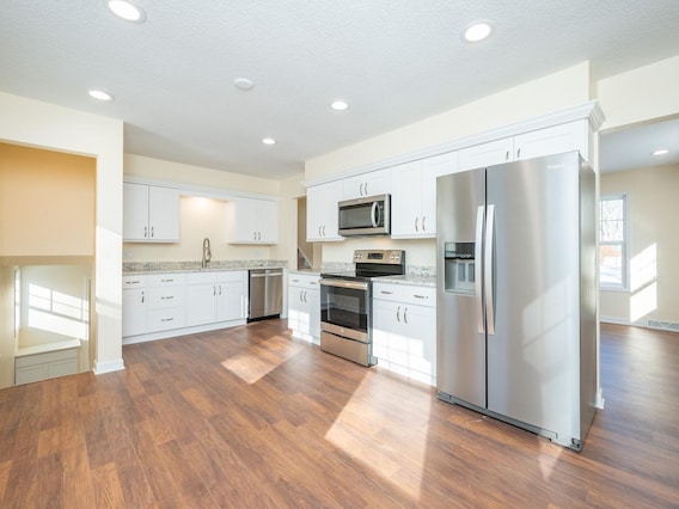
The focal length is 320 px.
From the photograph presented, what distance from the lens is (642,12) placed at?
72.7 inches

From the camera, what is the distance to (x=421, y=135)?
3.47 meters

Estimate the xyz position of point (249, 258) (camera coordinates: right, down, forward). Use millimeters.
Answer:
(-1691, 80, 6086)

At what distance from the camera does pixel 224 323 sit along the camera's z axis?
510cm

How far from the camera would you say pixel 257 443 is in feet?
6.76

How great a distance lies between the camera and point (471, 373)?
240cm

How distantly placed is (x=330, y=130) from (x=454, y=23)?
1.96m

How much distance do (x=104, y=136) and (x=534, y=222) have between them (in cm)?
402

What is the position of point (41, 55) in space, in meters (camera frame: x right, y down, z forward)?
(-2.12, -1.41, 2.33)

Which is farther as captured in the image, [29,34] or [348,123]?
[348,123]

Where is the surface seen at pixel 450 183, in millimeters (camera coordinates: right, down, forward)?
(880, -564, 2543)

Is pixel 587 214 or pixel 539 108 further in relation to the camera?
pixel 539 108

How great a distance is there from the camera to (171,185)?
4.88 meters

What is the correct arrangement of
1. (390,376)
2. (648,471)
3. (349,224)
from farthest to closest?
(349,224) > (390,376) > (648,471)

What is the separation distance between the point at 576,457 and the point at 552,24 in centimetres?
262

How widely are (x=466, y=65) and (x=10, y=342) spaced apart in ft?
22.3

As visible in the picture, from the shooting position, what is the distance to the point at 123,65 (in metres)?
2.43

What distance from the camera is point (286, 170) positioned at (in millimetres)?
5484

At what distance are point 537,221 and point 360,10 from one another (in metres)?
1.69

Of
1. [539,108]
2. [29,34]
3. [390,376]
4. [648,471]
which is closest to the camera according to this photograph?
[648,471]

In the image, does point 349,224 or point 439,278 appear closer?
point 439,278

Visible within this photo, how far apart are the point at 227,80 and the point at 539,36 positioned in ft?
7.49

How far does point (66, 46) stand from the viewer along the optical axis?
2212 millimetres
